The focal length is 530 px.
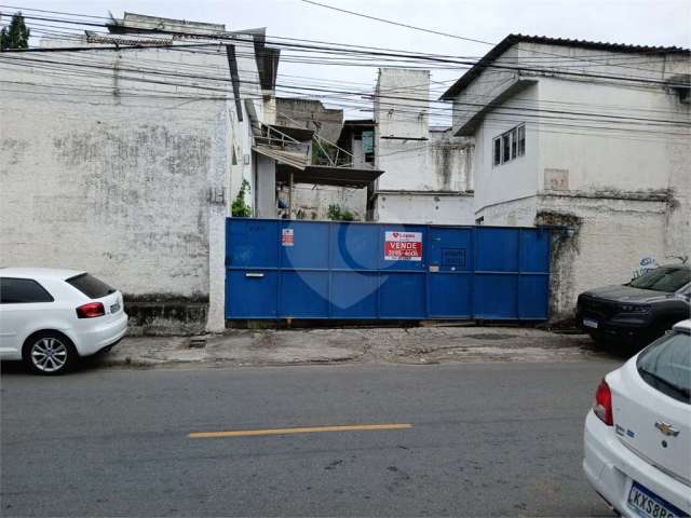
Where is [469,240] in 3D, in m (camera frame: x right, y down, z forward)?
(2.86, -0.44, 12.31)

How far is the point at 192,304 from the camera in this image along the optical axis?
1108 centimetres

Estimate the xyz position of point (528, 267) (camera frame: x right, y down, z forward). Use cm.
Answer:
(432, 19, 1255)

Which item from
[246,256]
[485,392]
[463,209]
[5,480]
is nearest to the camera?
[5,480]

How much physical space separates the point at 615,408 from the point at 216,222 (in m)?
9.23

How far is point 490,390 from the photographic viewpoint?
6.88 metres

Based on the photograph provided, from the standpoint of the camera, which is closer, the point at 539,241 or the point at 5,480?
the point at 5,480

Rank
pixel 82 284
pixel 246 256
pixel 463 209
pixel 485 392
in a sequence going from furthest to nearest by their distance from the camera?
1. pixel 463 209
2. pixel 246 256
3. pixel 82 284
4. pixel 485 392

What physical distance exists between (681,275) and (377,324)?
6075 mm

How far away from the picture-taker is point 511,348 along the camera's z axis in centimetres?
1030

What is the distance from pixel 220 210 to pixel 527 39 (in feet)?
27.8

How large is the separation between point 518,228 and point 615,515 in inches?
380

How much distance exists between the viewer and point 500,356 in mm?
9602

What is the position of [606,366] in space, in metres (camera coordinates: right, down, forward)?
(4.35, 1.79, 8.87)

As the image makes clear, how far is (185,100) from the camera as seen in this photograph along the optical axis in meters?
11.1

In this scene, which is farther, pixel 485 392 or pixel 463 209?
pixel 463 209

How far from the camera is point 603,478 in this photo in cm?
312

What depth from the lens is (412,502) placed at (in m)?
3.69

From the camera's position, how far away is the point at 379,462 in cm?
440

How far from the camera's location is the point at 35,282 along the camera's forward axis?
25.0 ft

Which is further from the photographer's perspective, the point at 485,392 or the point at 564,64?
the point at 564,64

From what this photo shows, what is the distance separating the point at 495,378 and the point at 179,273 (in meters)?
6.76

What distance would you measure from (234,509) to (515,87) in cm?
1297
